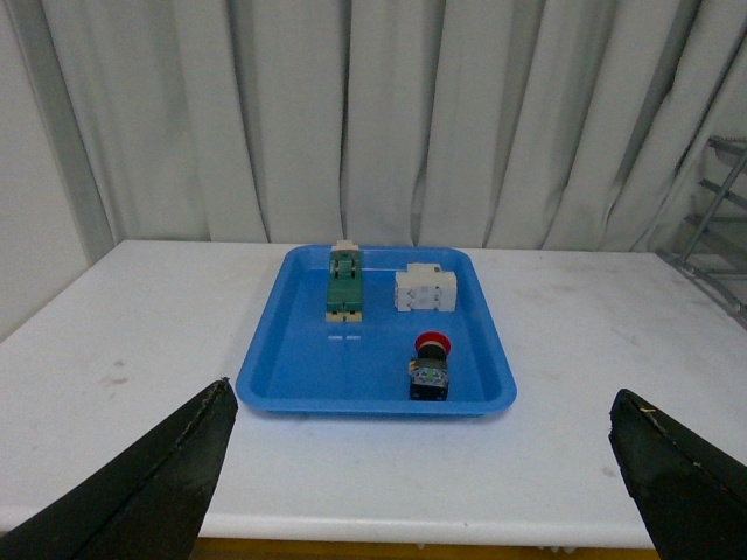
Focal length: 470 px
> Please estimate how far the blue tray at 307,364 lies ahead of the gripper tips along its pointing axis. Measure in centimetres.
31.9
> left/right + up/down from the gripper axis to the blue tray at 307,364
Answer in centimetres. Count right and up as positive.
(-7.9, -25.7)
